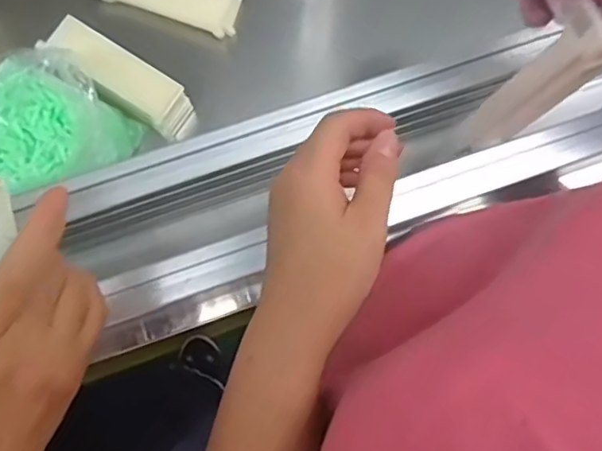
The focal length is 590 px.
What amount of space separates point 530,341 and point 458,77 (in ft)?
0.782

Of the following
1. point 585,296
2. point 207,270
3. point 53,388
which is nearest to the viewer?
point 585,296

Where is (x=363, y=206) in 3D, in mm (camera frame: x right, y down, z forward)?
(29, -10, 282)

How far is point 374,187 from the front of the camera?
285mm

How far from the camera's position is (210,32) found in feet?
1.764

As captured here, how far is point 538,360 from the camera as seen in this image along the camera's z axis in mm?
232

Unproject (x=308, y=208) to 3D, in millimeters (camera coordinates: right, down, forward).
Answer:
(3, -9, 282)

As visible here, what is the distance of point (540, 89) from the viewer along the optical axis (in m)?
0.342

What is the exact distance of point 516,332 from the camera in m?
0.248

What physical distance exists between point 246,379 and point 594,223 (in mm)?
177

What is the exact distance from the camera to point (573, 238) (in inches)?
10.63

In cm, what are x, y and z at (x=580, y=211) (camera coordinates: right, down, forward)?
(13.0, -0.7, 28.2)

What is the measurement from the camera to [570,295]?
0.247 meters

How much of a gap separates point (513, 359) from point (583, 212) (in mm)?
86

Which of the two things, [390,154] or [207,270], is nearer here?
[390,154]

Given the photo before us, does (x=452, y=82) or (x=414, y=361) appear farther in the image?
(x=452, y=82)

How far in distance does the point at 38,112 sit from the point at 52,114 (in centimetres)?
1.1

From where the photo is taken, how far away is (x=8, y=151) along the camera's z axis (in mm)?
446

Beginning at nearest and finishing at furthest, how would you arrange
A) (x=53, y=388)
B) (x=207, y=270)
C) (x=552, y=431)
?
1. (x=552, y=431)
2. (x=53, y=388)
3. (x=207, y=270)

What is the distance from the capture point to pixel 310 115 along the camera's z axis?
0.415m

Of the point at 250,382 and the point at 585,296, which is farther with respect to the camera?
the point at 250,382

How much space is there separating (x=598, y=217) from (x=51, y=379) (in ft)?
0.846
